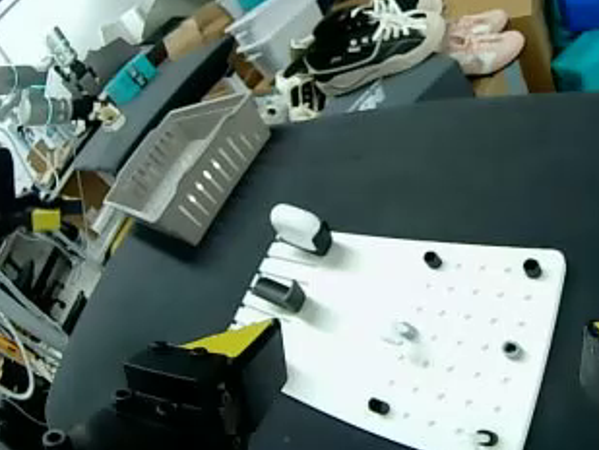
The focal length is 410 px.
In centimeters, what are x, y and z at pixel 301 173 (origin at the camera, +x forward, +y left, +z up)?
(52.0, -0.2, 6.5)

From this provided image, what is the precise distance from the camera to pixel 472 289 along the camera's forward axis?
273mm

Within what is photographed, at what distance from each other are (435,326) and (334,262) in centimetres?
12.6

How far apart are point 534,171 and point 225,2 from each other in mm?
2898

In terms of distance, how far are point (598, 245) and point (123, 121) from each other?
1.876 meters

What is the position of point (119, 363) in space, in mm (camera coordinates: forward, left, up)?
(551, 284, -206)

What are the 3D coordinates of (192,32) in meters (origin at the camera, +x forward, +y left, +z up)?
(2.210, 0.707, 1.091)

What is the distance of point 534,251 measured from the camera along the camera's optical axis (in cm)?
25.5

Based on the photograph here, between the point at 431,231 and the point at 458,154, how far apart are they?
9.0cm

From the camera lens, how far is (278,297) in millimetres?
366

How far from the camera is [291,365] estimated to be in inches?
13.46

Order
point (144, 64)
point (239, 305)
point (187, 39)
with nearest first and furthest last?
point (239, 305)
point (144, 64)
point (187, 39)

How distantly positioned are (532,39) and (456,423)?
1.037 metres

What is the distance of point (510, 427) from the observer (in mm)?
203

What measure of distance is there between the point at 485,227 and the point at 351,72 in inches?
22.70

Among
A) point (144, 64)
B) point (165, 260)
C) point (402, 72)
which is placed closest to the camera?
point (165, 260)

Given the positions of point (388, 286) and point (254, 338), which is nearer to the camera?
point (254, 338)

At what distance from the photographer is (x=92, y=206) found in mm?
3075

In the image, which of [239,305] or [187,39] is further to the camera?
[187,39]

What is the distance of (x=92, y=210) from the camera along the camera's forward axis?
3.077m

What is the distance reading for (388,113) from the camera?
1.583 ft

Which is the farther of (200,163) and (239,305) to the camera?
(200,163)

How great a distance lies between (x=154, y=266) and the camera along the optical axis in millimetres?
640
